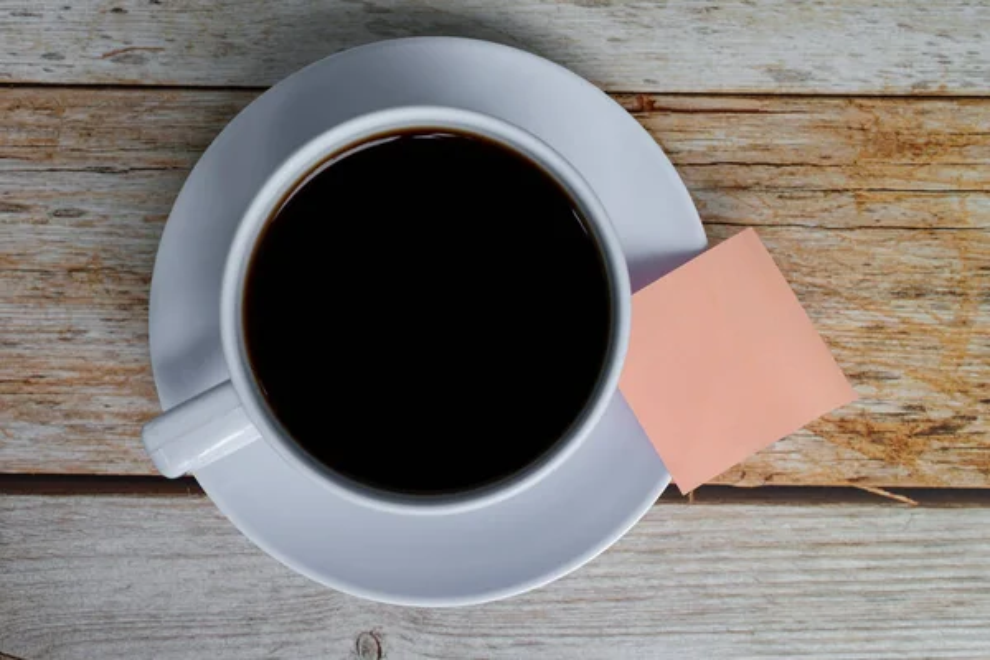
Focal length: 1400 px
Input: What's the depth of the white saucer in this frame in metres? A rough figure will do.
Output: 0.37 meters
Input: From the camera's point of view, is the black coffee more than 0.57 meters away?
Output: no
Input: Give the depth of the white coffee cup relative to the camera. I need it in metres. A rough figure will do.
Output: 0.33 meters
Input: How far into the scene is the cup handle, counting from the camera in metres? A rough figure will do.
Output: 0.33 meters
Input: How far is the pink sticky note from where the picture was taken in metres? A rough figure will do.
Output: 0.38 meters
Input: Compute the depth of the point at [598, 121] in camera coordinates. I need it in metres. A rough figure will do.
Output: 0.36 meters
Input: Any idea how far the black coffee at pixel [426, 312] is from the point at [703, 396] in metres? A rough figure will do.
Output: 0.08 meters
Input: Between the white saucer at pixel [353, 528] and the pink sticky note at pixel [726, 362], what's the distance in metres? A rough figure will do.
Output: 0.11 meters
